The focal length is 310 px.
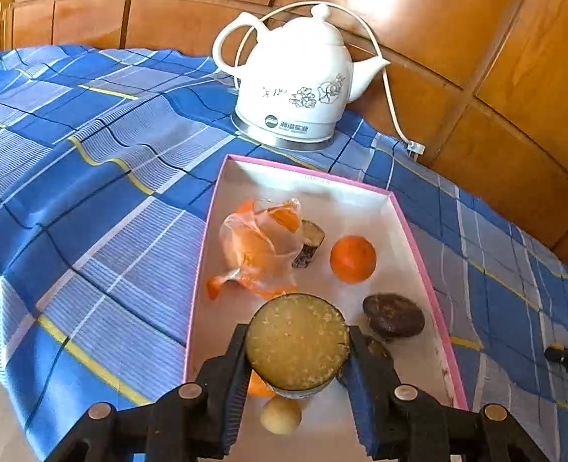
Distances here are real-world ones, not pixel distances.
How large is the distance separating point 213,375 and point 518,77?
1.959ft

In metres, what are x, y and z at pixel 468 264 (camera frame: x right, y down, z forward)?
(0.238, 0.040, 0.343)

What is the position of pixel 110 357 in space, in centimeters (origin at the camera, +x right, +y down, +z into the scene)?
(-11.0, 7.7, 15.9)

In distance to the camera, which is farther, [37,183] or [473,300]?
[473,300]

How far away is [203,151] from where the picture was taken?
342 millimetres

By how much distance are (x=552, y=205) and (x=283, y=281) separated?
24.39 inches

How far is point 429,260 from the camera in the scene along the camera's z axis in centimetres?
31.6

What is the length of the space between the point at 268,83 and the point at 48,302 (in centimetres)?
32.6

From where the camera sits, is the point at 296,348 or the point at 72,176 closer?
the point at 296,348

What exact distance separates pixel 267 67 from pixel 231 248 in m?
0.256

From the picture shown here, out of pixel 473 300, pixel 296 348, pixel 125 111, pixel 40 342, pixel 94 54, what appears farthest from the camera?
pixel 94 54

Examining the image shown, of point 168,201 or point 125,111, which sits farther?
point 125,111

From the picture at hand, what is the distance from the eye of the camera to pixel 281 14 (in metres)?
0.460

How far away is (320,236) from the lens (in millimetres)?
253

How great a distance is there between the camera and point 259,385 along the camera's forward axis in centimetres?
15.1

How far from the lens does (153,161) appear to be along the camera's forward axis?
30.2 centimetres

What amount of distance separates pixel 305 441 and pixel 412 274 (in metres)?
0.175

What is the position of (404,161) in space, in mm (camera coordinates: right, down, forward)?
(202, -120, 484)

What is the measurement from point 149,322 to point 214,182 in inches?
6.41

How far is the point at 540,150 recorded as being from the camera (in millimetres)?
415

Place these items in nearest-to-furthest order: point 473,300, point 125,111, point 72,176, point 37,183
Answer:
1. point 37,183
2. point 72,176
3. point 473,300
4. point 125,111

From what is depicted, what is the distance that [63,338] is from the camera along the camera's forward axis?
6.11 inches

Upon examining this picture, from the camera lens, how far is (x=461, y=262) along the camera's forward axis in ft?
1.114
